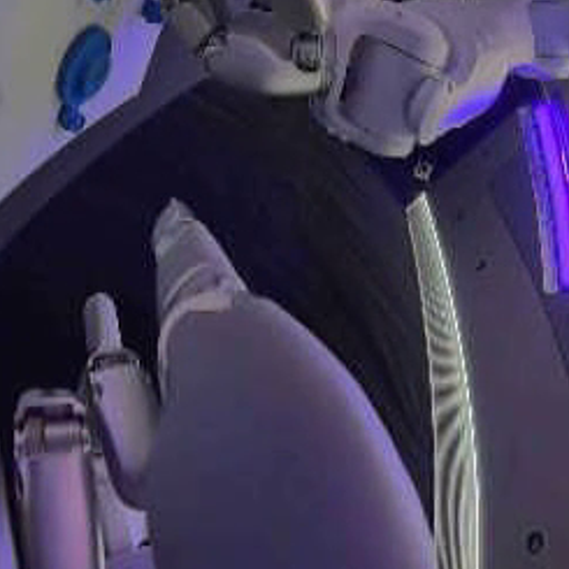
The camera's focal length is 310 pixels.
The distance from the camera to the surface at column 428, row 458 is 60.0 inches.
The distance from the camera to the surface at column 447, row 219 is 107.3 inches.
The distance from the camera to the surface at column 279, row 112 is 74.9 inches.
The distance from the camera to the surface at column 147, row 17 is 10.1 inches.
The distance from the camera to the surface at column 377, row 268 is 75.6 inches.
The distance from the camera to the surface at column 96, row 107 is 11.2 inches.
